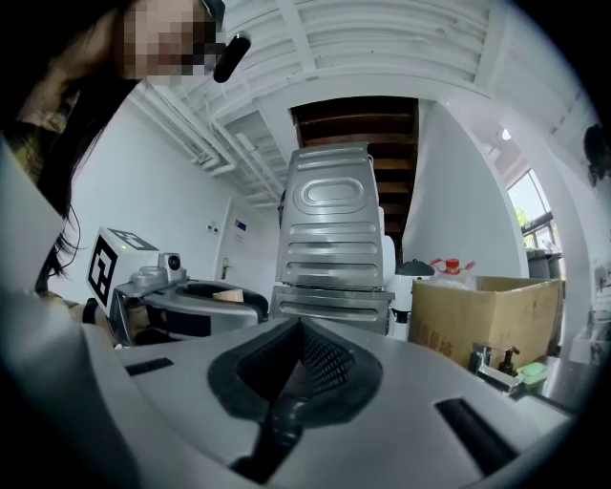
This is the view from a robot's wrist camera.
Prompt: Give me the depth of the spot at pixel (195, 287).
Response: about 14 centimetres

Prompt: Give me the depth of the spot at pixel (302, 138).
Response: about 132 centimetres

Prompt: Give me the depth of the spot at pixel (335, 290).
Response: about 56 centimetres

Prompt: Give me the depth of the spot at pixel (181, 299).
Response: about 9 centimetres

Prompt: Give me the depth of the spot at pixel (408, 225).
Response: about 174 centimetres

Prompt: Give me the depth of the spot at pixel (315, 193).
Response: about 69 centimetres

